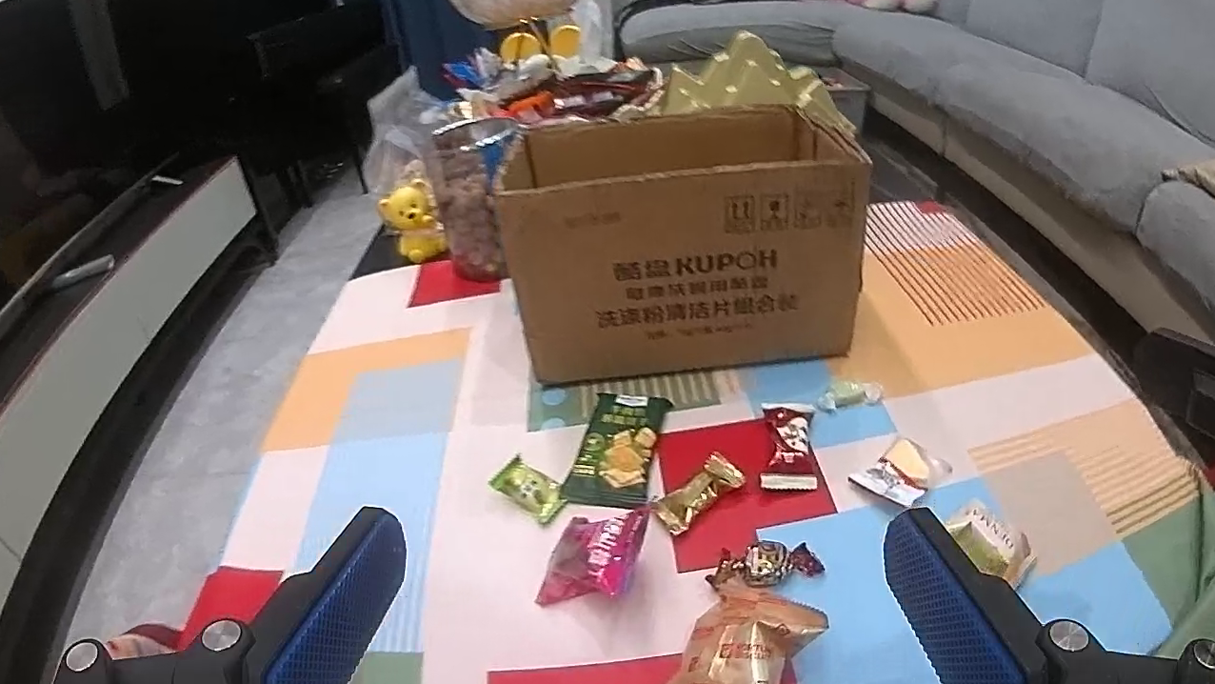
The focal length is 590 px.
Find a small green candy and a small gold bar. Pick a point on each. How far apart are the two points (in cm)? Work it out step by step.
Small green candy: pixel (527, 489), depth ≈ 33.4 cm
Small gold bar: pixel (699, 493), depth ≈ 32.3 cm
Gap in the image plane ≈ 10.0 cm
Depth gap = 33.4 - 32.3 = 1.1 cm
Distance = √(gap in the image plane² + depth gap²) = √(10.0² + 1.1²) = 10.1 cm
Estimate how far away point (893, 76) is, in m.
1.452
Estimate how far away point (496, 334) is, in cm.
48.4
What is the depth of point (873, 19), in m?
1.733
